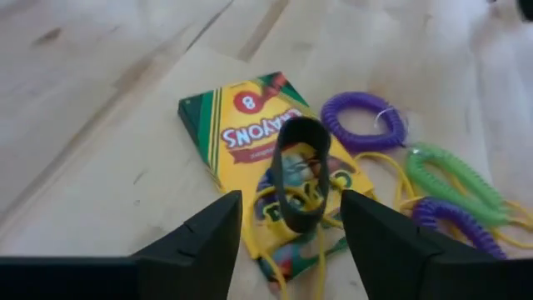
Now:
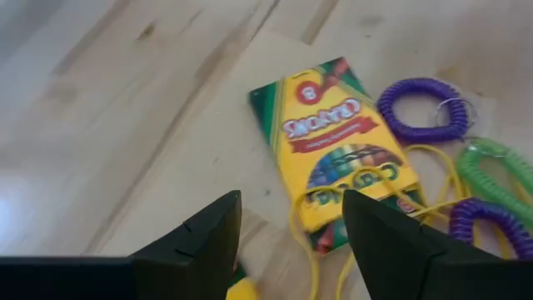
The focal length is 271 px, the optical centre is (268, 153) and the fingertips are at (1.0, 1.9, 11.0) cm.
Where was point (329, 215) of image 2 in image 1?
[283, 234]
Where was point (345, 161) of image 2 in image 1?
[295, 170]
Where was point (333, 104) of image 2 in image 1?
[275, 113]
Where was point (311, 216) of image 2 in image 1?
[264, 236]
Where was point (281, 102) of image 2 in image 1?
[218, 110]
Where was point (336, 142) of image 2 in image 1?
[283, 151]
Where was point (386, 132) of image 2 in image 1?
[334, 141]
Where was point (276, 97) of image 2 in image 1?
[213, 106]
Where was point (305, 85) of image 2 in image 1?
[244, 94]
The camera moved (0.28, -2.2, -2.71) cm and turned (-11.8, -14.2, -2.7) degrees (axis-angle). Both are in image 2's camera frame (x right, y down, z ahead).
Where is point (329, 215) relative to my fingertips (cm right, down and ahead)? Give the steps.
Same point in image 1: (283, 234)
Lens distortion: small
Corrected for the turn = (283, 234) rotated by (11.8, 14.2, 2.7) degrees = (348, 180)
Disparity in y = 180 - 215 = -35 px
Pixels from centre = 180 - 153 = 27 px
Depth = (focal length * move down - pixels from centre * move ahead) / disparity = (271 * (-2.2) - 27 * (-2.71)) / (-35) = (-596.2 - (-73.17)) / (-35) = -523.03 / (-35) = 14.9 cm
Right of the camera = (x - centre x) * depth / focal length = (329 - 268) * 14.9 / 271 = 3.4 cm
Down from the camera = (y - centre y) * depth / focal length = (215 - 153) * 14.9 / 271 = 3.4 cm
Offset = (right, down, depth) - fingertips = (3.4, 3.4, 14.9) - (1.0, 1.9, 11.0) = (2.4, 1.5, 3.9) cm
Would the fingertips close on that exact spot? no
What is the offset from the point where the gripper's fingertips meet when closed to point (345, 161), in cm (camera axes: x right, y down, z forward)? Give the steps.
Same point in image 1: (295, 170)
Lens distortion: small
Corrected for the turn = (295, 170) rotated by (11.8, 14.2, 2.7) degrees = (367, 116)
Disparity in y = 116 - 161 = -45 px
Pixels from centre = 116 - 153 = -37 px
Depth = (focal length * move down - pixels from centre * move ahead) / disparity = (271 * (-2.2) - (-37) * (-2.71)) / (-45) = (-596.2 - 100.27) / (-45) = -696.47 / (-45) = 15.5 cm
Right of the camera = (x - centre x) * depth / focal length = (345 - 268) * 15.5 / 271 = 4.4 cm
Down from the camera = (y - centre y) * depth / focal length = (161 - 153) * 15.5 / 271 = 0.5 cm
Offset = (right, down, depth) - fingertips = (4.4, 0.5, 15.5) - (1.0, 1.9, 11.0) = (3.4, -1.4, 4.5) cm
Would the fingertips close on that exact spot? no
